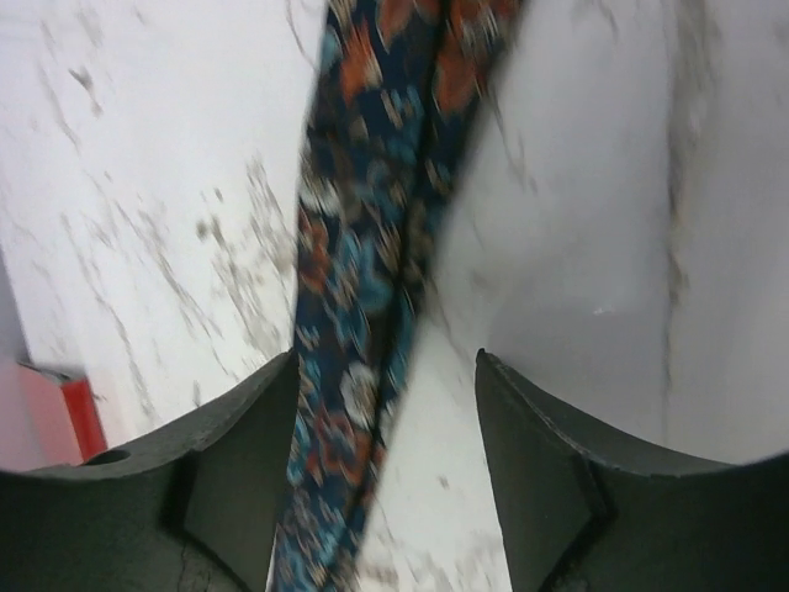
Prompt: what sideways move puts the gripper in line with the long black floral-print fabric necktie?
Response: 0.6 cm right.

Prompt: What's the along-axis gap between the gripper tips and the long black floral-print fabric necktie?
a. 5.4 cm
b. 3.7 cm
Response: a

